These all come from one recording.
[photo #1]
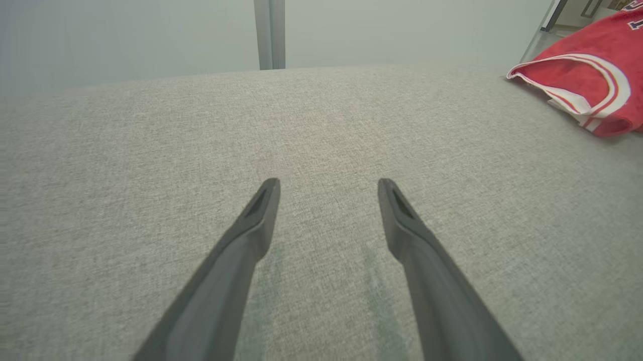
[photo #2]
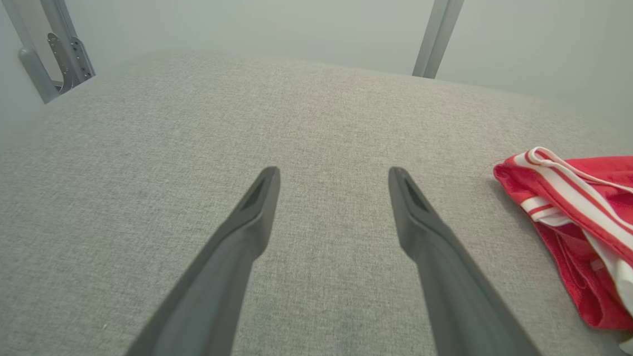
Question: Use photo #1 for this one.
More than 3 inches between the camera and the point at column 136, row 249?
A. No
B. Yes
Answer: B

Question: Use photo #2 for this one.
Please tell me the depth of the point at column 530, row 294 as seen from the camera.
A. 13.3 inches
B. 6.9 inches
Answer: B

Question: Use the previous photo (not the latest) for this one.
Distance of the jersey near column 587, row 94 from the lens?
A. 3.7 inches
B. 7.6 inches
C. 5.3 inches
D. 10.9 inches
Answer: D

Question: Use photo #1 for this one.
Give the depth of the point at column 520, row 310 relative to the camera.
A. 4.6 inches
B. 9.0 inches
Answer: A

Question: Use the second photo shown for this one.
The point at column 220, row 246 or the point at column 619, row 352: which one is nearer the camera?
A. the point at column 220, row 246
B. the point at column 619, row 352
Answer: A

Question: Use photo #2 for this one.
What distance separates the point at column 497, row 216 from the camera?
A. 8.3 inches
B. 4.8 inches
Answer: A

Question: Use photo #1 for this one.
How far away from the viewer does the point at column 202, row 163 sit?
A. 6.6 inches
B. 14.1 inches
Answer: A

